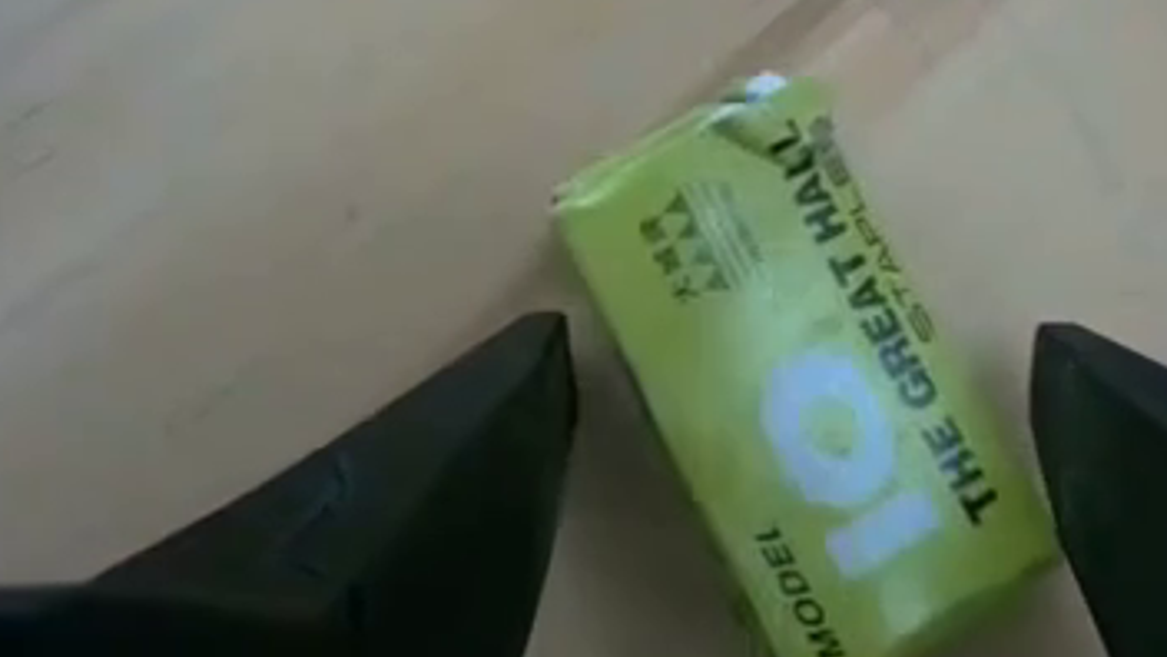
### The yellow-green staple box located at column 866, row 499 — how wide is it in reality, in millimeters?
28 millimeters

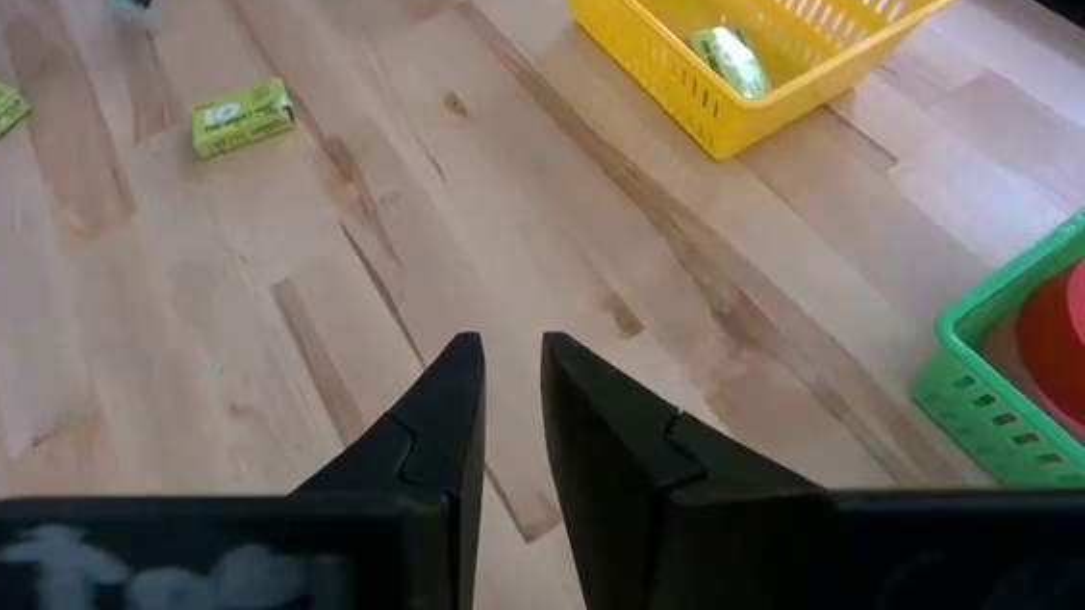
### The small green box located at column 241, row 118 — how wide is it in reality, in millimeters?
30 millimeters

